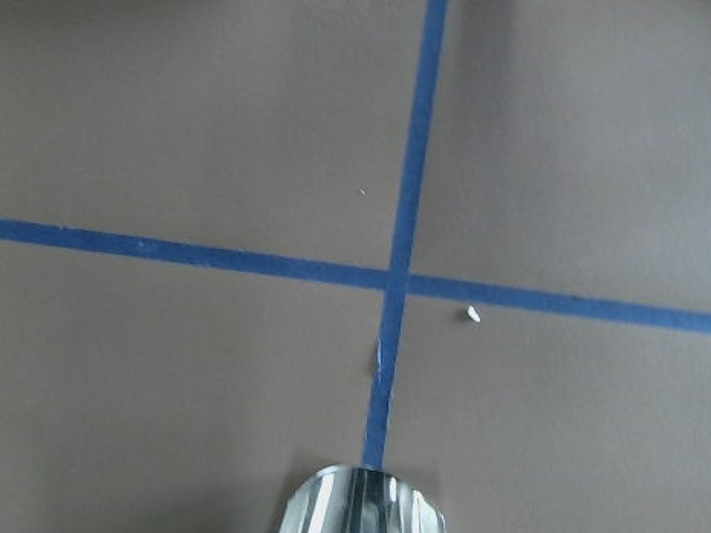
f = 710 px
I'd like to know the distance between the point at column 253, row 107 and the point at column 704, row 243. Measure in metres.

About 0.228 metres, straight-line.

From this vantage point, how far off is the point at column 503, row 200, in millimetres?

It's 344 millimetres away.

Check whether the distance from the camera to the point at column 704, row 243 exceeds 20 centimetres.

Yes.

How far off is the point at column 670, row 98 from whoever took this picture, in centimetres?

35.2 centimetres.

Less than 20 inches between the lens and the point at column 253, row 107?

Yes.

